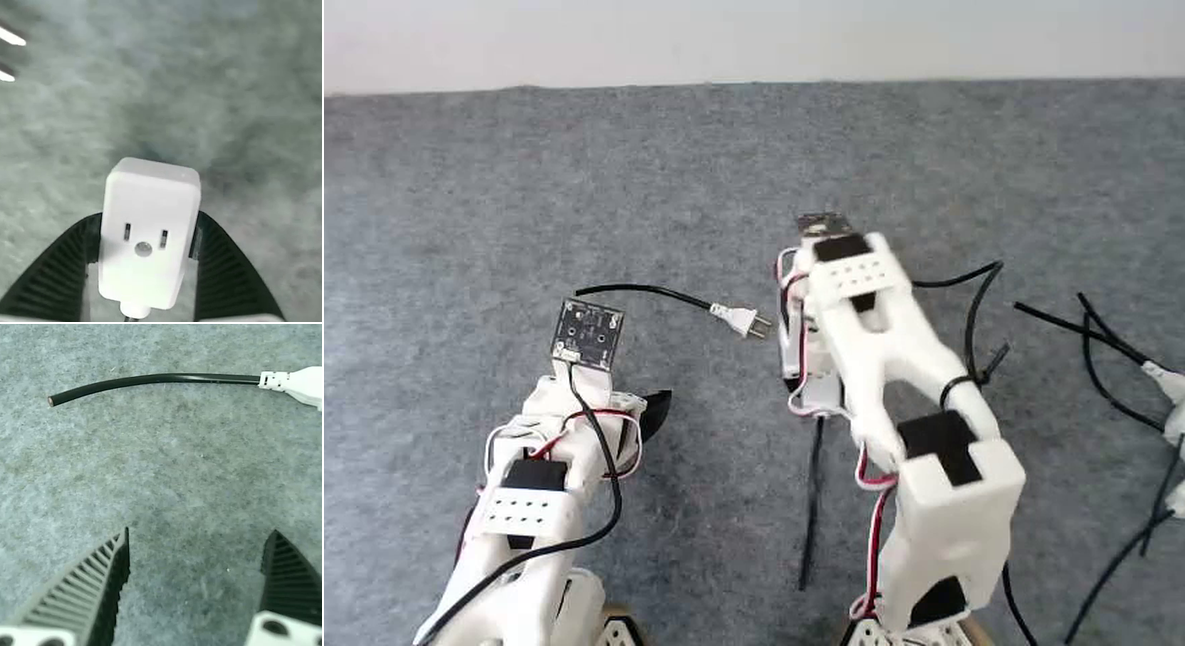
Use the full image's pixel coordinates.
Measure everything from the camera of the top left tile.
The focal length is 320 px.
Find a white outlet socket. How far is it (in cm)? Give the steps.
Location: (149, 239)
Edges: (100, 231), (189, 247)
Span in pixels = √((189 - 100)² + (247 - 231)²) = 90 px
Real span ≈ 3.1 cm
Depth = focal length × real span / span in pixels = 320 × 3.1 / 90 = 11.0 cm
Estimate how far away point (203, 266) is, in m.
0.098
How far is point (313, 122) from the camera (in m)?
0.113
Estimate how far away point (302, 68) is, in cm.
10.3
